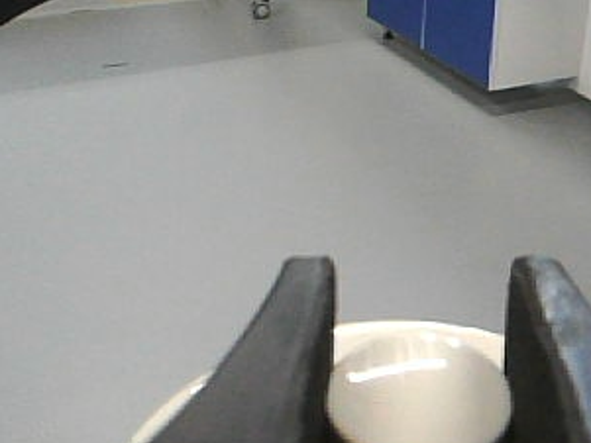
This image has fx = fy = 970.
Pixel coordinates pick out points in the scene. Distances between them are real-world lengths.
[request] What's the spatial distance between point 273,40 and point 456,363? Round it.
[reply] 3.3 m
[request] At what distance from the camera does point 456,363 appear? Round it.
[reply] 0.1 m
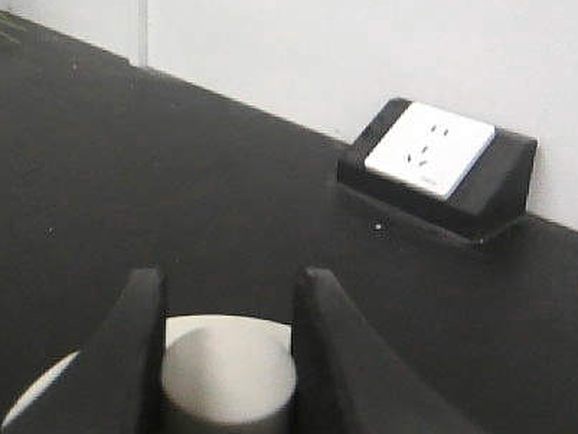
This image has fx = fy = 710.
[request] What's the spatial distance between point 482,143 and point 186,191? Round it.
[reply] 0.3 m
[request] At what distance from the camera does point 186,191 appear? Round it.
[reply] 0.7 m
